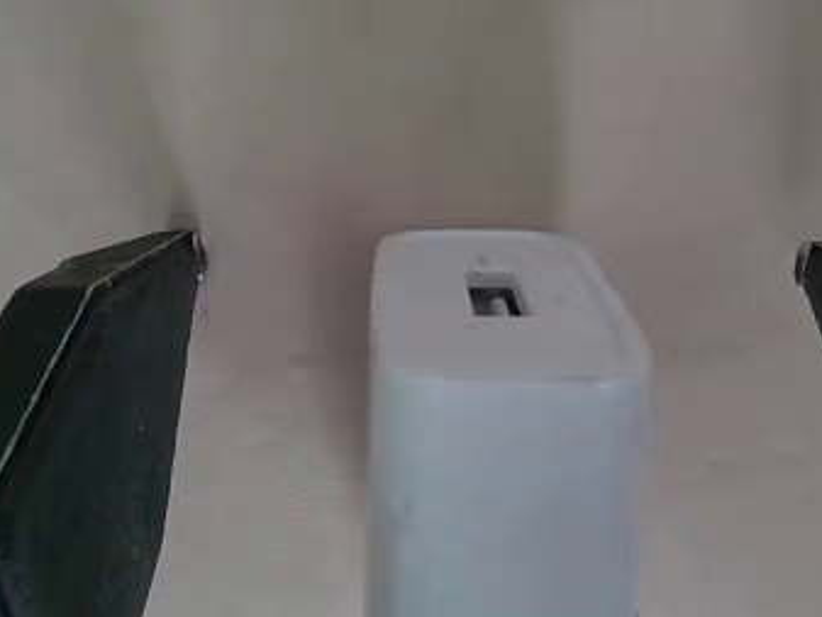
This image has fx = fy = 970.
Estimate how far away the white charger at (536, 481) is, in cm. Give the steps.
Physical size: about 2.2 cm
Endpoints: (369, 479), (635, 483)
Size in the image = sqrt((635 - 369)^2 + (483 - 479)^2) = 266 px
Distance from the camera = focal length * physical size / size in the image = 970 * 2.2 / 266 = 8.0 cm
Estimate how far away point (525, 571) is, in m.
0.077
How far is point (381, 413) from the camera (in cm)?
8.0
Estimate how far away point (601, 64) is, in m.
0.105
